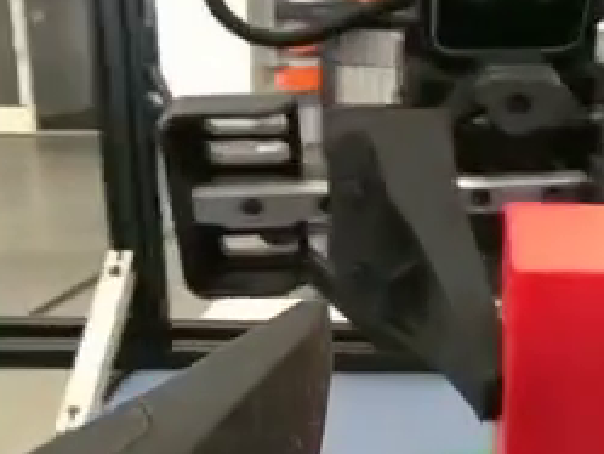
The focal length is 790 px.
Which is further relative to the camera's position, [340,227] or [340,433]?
[340,433]

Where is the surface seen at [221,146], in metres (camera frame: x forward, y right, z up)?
(0.216, -0.020, 0.021)

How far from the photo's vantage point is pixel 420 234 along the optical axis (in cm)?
17.8

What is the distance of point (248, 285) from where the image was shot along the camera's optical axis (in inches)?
9.19

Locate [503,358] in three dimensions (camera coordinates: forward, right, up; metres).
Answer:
(0.141, 0.037, -0.024)

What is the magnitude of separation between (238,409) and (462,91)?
16.2 centimetres

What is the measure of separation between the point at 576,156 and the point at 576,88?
0.068 ft

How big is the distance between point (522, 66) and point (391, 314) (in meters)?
0.081

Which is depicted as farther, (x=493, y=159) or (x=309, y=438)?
(x=493, y=159)

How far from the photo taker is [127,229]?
0.664 m

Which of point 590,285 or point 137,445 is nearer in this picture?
point 137,445

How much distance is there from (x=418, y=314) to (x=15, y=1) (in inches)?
195.20

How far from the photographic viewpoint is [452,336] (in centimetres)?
16.4

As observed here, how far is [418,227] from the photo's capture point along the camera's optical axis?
17.9 cm

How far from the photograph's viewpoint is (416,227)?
0.586 feet

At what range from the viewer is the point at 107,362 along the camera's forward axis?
640mm

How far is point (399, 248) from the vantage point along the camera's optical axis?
0.634 ft

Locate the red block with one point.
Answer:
(590,372)
